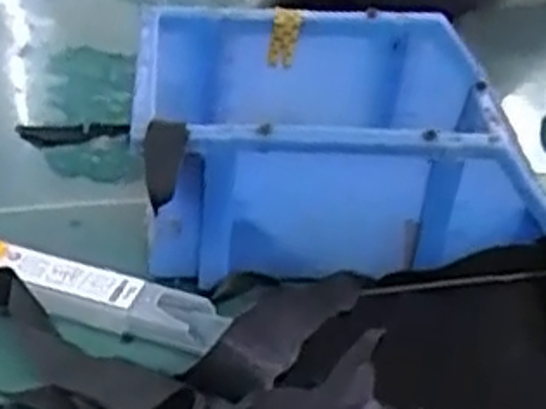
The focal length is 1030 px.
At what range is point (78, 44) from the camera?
0.638m

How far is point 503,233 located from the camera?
0.428 metres

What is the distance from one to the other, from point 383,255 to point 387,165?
0.052 metres

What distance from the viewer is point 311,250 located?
17.00 inches

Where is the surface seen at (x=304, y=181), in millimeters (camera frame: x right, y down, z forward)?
(12, -9, 408)

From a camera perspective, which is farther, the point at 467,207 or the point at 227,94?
the point at 227,94

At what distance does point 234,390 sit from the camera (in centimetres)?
36.3

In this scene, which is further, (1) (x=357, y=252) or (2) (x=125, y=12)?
(2) (x=125, y=12)

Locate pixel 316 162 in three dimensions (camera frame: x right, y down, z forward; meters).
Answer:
(0.016, -0.016, 0.400)

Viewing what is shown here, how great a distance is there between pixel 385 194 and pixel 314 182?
0.030m

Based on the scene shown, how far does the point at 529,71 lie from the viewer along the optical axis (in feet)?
2.168

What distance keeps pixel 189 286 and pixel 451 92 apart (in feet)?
0.536

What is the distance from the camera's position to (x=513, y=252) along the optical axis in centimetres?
41.8

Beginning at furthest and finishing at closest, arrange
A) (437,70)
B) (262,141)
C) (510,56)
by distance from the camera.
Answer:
(510,56), (437,70), (262,141)

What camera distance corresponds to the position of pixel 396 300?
411 mm

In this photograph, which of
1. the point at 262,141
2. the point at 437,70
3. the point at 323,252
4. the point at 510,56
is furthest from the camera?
the point at 510,56

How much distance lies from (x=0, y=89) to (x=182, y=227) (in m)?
0.213

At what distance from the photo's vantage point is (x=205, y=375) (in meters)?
0.365

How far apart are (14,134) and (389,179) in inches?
8.39

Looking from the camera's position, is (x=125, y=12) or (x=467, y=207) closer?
(x=467, y=207)

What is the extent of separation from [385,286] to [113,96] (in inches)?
8.33

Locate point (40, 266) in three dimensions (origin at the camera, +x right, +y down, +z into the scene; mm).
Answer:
(-95, 25, 416)

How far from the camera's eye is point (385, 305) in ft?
1.339
